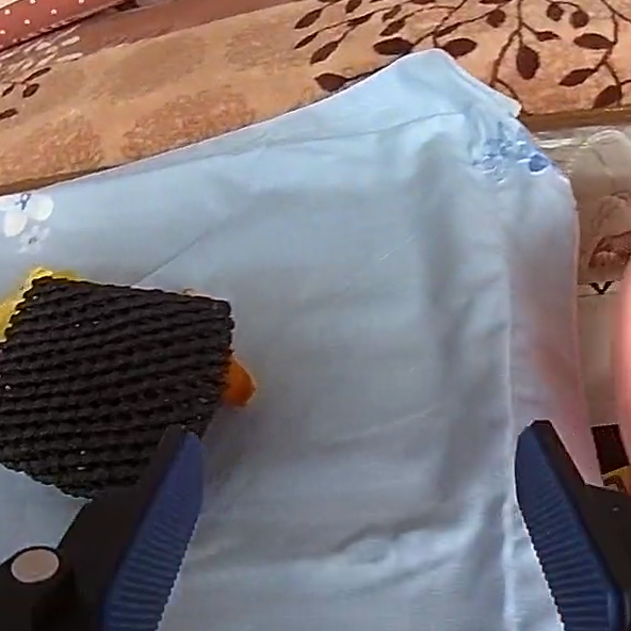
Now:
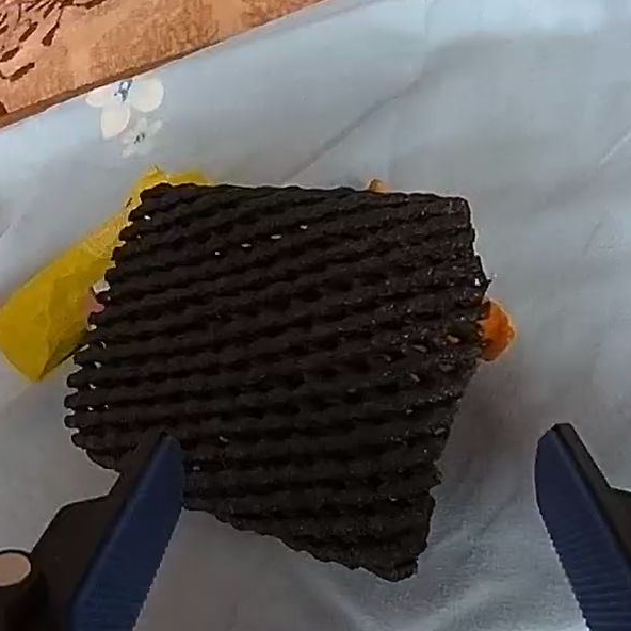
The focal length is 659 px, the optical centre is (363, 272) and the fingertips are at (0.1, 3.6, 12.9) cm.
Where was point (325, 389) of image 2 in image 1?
[131, 408]
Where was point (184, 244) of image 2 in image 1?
[56, 317]
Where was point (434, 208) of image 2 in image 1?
[206, 305]
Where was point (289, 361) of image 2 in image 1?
[111, 390]
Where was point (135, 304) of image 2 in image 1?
[21, 352]
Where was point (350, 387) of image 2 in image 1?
[145, 407]
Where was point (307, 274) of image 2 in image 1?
[128, 340]
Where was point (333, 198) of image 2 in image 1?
[148, 295]
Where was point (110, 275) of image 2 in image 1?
[6, 333]
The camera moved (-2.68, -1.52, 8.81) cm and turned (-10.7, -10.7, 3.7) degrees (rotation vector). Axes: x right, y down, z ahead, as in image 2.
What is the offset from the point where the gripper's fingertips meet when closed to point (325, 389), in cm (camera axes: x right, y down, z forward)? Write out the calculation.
In image 1: (131, 408)
Lens distortion: too large to triangulate
Depth by eye: about 12.7 cm
Right of the camera = (x - centre x) * depth / focal length = (325 - 363) * 12.7 / 659 = -0.7 cm
Down from the camera = (y - centre y) * depth / focal length = (389 - 272) * 12.7 / 659 = 2.3 cm
From the fingertips = (right, down, depth) - fingertips = (-0.7, 2.3, 12.7) - (0.1, 3.6, 12.9) = (-0.8, -1.3, -0.2) cm
Between the fingers? maybe
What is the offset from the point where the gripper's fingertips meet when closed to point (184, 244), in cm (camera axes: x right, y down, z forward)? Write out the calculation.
In image 1: (56, 317)
Lens distortion: too large to triangulate
Depth by eye: about 15.8 cm
Right of the camera = (x - centre x) * depth / focal length = (184 - 363) * 15.8 / 659 = -4.3 cm
Down from the camera = (y - centre y) * depth / focal length = (244 - 272) * 15.8 / 659 = -0.7 cm
From the fingertips = (right, down, depth) - fingertips = (-4.3, -0.7, 15.8) - (0.1, 3.6, 12.9) = (-4.4, -4.3, 2.9) cm
Between the fingers? no
